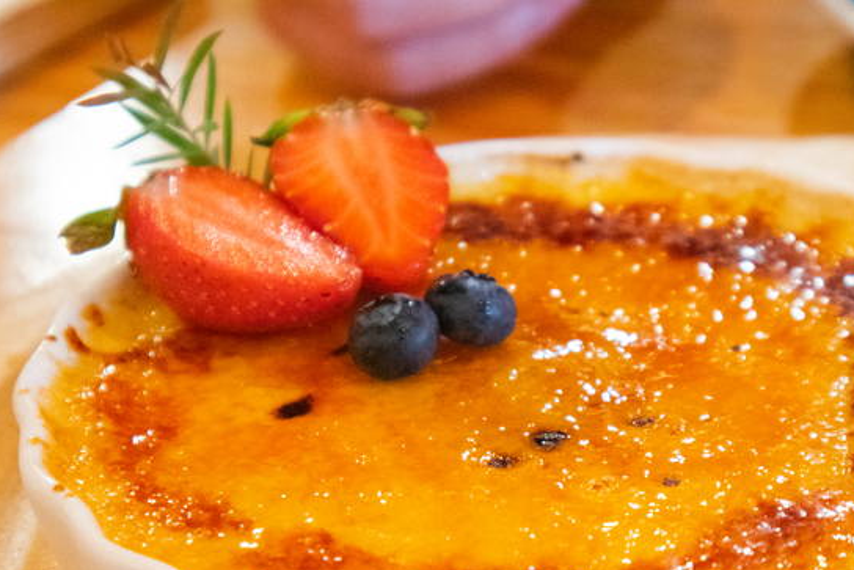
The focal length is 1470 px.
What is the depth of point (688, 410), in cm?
18.7
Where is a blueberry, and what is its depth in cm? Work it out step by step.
Location: (393, 336)
Edge pixels: (347, 350), (437, 321)
Size in pixels = sqrt((437 - 347)^2 + (350 - 321)^2) = 95 px
Actual size: about 1.2 cm
Distance = focal length * actual size / size in pixels = 1470 * 1.2 / 95 = 18.6 cm
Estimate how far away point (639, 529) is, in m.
0.170
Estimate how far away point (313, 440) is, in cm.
18.3
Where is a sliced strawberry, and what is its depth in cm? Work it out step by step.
Location: (234, 252)
Edge pixels: (121, 204), (347, 302)
Size in pixels = sqrt((347 - 121)^2 + (302 - 204)^2) = 246 px
Actual size: about 3.2 cm
Distance = focal length * actual size / size in pixels = 1470 * 3.2 / 246 = 19.1 cm
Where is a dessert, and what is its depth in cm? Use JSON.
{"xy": [567, 432], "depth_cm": 18.4}
